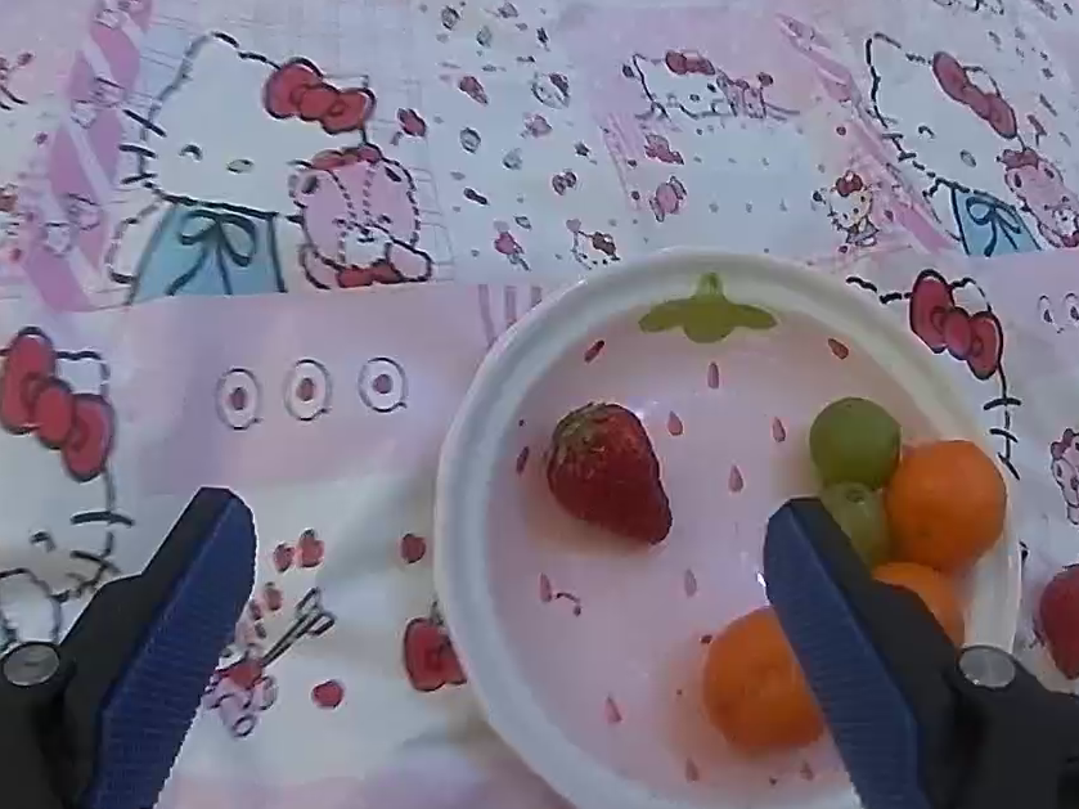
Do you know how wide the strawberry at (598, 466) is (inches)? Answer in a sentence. The strawberry at (598, 466) is approximately 1.2 inches in width.
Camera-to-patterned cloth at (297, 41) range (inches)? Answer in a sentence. The camera is separated from the patterned cloth at (297, 41) by 12.3 inches.
